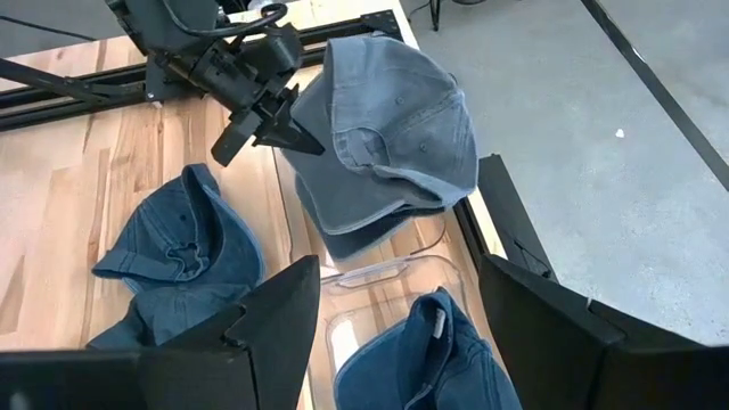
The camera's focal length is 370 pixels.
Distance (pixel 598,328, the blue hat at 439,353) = 335 mm.
